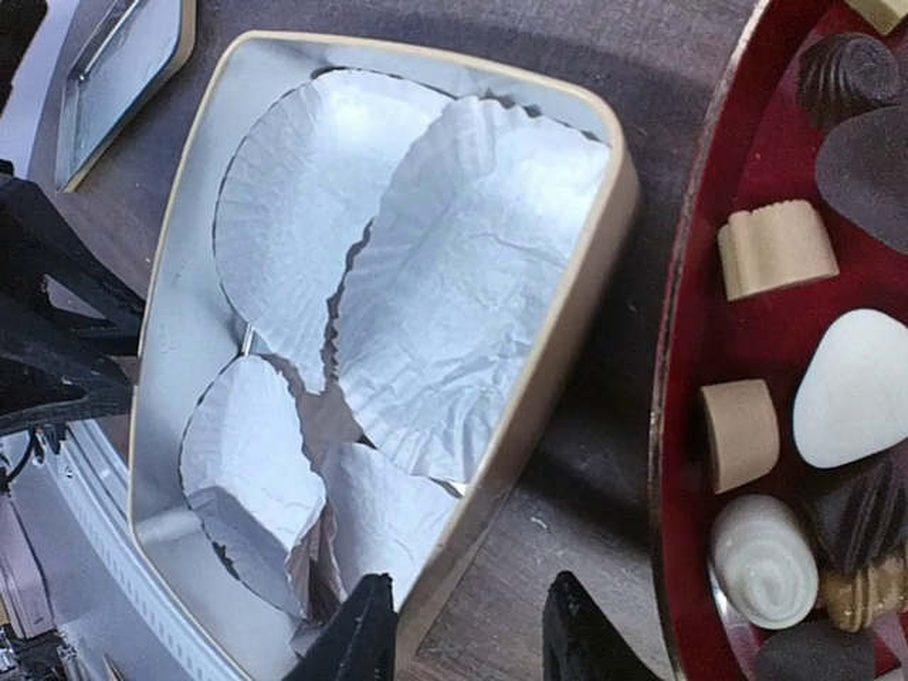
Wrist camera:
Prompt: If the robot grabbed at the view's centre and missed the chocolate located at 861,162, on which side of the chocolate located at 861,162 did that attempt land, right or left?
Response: left

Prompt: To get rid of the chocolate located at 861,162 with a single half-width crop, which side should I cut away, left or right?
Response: right

